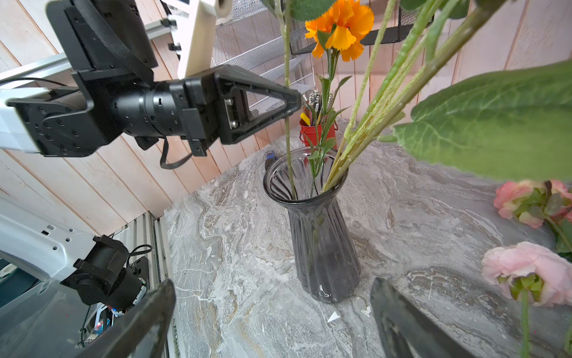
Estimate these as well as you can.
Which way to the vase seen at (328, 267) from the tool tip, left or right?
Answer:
right
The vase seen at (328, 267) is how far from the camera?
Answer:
26.7 cm
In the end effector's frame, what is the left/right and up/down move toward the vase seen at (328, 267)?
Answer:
7.1 cm right / 13.3 cm down
